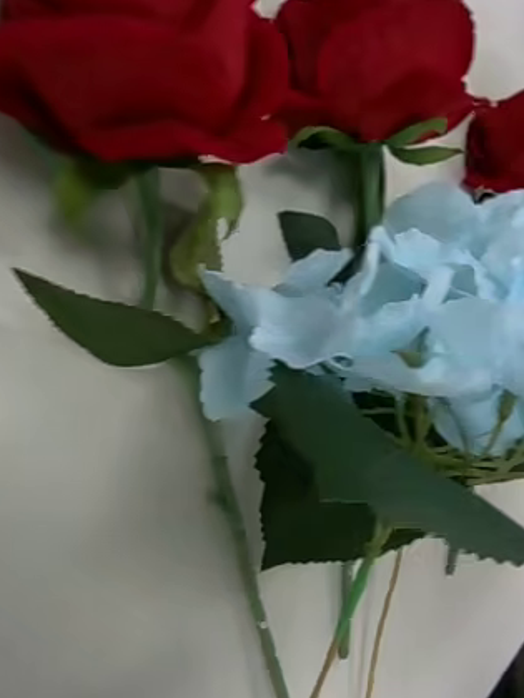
Tell me the distance between the camera and the spot at [430, 589]. Roughly is fine. roughly 42 cm
How far into the scene is the roses near [117, 27], counting from the camera? Roughly is fine. roughly 13 cm
How far does the roses near [117, 27] sit from the spot at [393, 19]? Roughly is fine. roughly 13 cm
how far behind the spot at [85, 73], depth-wise, is the spot at [247, 223]? Roughly is fine. roughly 12 cm
Work out how far the spot at [130, 431] is from the camera's viewpoint. Roughly is fine. roughly 22 cm
Work out how far the spot at [173, 539] is from the camera's viewpoint. Roughly is fine. roughly 24 cm
